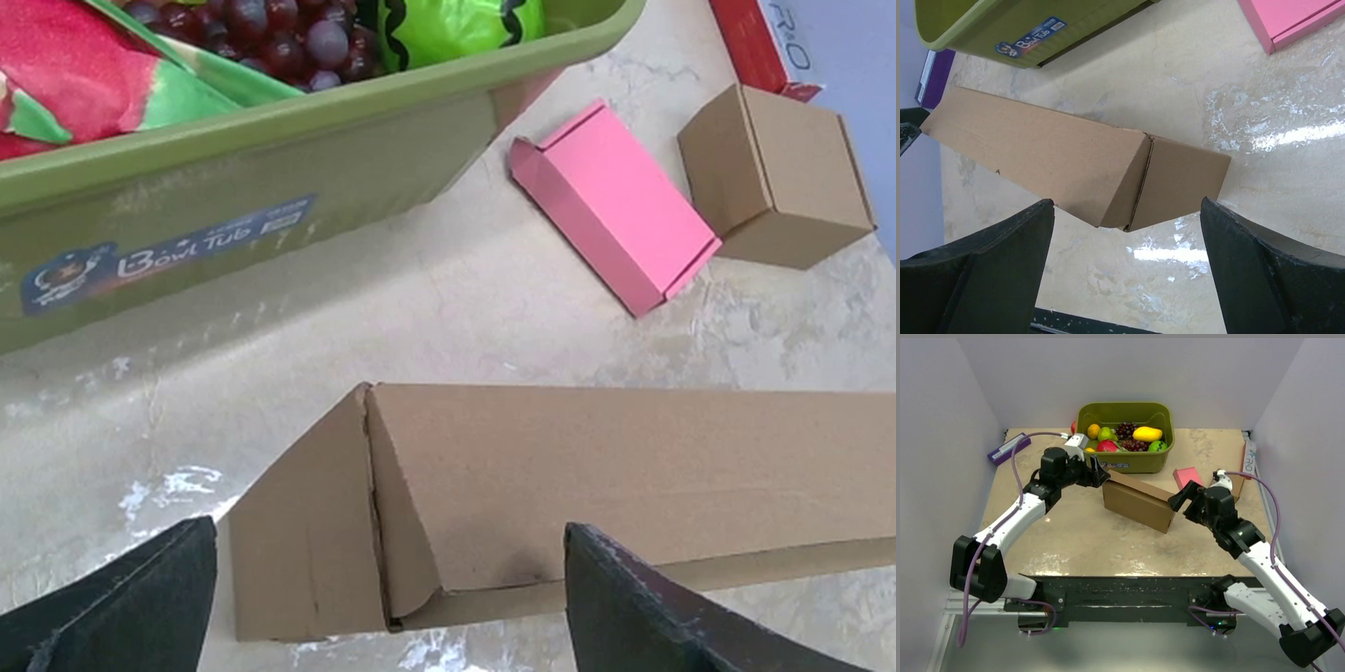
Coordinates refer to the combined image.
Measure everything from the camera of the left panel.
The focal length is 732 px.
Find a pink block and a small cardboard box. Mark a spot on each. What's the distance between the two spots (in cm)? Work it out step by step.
Pink block: at (614, 204), depth ≈ 46.7 cm
Small cardboard box: at (777, 172), depth ≈ 49.2 cm
Gap in the image plane ≈ 12.1 cm
Depth gap = 49.2 − 46.7 = 2.5 cm
Total distance = √(gap in the image plane² + depth gap²) = √(12.1² + 2.5²) = 12.4 cm
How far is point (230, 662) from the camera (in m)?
0.32
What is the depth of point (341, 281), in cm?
39.7
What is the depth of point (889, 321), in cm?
60.5
